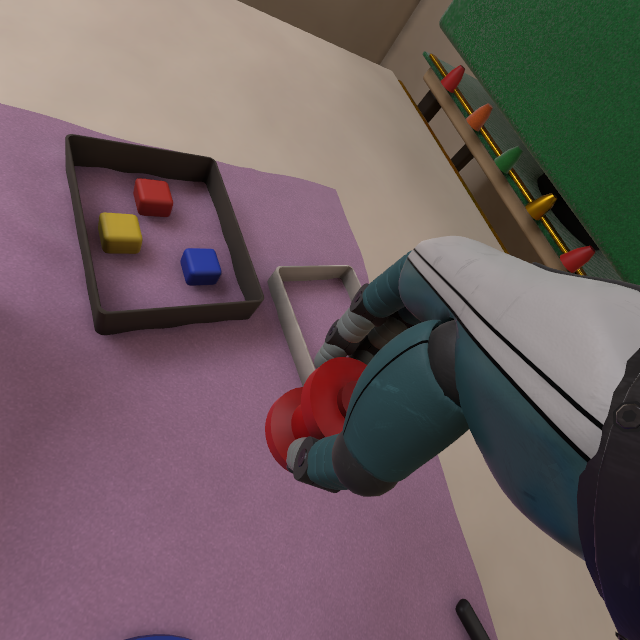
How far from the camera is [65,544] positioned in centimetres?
25.1

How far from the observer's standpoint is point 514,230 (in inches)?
59.66

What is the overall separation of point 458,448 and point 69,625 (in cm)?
42.3

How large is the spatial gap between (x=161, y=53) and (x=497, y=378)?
698mm

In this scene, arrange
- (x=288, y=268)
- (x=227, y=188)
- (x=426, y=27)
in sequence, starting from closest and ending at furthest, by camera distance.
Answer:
(x=288, y=268)
(x=227, y=188)
(x=426, y=27)

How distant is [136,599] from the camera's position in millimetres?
256

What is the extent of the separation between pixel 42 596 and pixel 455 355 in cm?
30.7

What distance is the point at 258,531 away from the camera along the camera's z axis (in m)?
0.315

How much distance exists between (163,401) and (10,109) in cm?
34.9

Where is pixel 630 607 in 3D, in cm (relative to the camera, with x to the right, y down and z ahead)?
(3.7, 3.4, 4.4)

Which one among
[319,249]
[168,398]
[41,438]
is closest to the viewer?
[41,438]

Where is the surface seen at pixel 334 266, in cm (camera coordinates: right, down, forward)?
(1.9, -6.9, 47.5)

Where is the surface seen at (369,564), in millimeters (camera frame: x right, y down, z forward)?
(47, 232, 350)

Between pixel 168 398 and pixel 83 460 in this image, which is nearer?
pixel 83 460

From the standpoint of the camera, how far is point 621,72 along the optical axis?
2.259 feet

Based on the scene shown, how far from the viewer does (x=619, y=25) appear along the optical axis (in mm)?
684

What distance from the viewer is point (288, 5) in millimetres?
1572

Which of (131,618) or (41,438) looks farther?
(41,438)

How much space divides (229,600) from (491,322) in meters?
0.317

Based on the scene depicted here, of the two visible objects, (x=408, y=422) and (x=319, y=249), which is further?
(x=319, y=249)

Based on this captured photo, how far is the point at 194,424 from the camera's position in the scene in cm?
33.0

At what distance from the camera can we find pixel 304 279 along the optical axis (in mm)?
476

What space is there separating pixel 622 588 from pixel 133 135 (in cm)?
55.3
